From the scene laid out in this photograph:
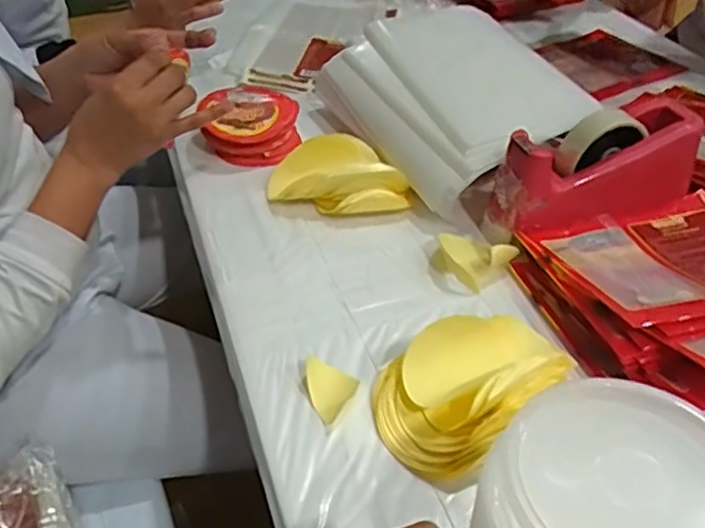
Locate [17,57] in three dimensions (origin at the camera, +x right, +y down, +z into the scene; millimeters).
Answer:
(-361, -223, 701)

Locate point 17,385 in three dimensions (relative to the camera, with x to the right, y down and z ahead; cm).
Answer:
(-32.5, 11.8, 63.1)

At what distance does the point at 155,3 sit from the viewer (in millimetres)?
876

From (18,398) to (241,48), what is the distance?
586mm

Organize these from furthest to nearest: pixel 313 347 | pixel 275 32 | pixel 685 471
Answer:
pixel 275 32 → pixel 313 347 → pixel 685 471

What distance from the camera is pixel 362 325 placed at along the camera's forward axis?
0.56 m

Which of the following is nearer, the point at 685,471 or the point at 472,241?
the point at 685,471

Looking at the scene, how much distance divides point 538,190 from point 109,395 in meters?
0.46

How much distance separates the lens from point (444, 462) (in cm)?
44.7

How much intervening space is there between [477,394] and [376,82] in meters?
0.50

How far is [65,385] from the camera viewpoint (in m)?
0.65

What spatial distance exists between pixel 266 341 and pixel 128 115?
0.23 meters

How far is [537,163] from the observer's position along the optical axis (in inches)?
23.10

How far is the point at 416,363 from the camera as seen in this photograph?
1.593 ft

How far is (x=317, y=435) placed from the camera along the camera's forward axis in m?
0.48

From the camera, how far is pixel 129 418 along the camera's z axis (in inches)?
26.37

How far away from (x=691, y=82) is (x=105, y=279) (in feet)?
2.54

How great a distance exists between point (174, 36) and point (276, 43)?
0.34 metres

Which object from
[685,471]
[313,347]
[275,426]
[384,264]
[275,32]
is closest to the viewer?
[685,471]

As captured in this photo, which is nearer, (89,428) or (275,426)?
(275,426)

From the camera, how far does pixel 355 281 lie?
60.7cm

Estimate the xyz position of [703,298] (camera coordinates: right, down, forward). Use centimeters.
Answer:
(27.0, 2.7, 51.7)

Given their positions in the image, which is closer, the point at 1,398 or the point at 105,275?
the point at 1,398
